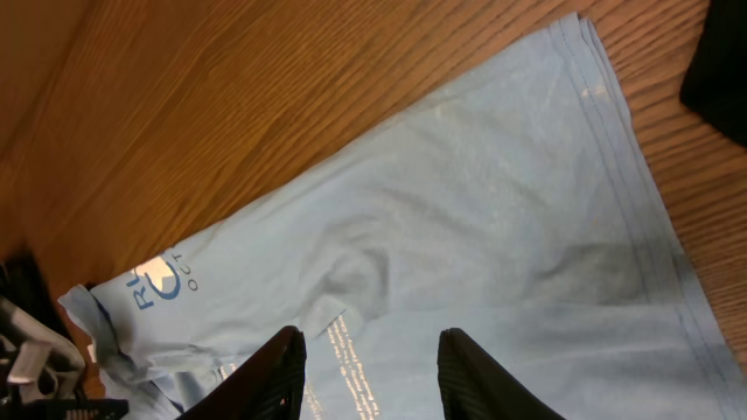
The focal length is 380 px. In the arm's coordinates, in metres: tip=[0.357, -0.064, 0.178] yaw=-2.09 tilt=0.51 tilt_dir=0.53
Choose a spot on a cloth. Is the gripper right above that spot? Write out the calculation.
Cloth: at (479, 223)
Spot straight below the gripper: (490, 216)
Error right in the image ≈ -0.008 m
Error up in the image ≈ -0.007 m
Image right, in the arm's axes = (cos(yaw), sin(yaw)) = (cos(-2.09), sin(-2.09)) = (-0.496, -0.868)
Image up, in the arm's axes = (-sin(yaw), cos(yaw)) = (0.868, -0.496)
Move = error right · image right + error up · image up = -0.008 · (-0.496, -0.868) + (-0.007) · (0.868, -0.496) = (-0.002, 0.010) m
New position = tip + move = (0.357, -0.064) + (-0.002, 0.010) = (0.355, -0.054) m
Length of the move = √((-0.002)² + 0.010²) = 0.010 m
Lined up (within 0.02 m)? 0.010 < 0.02, so yes
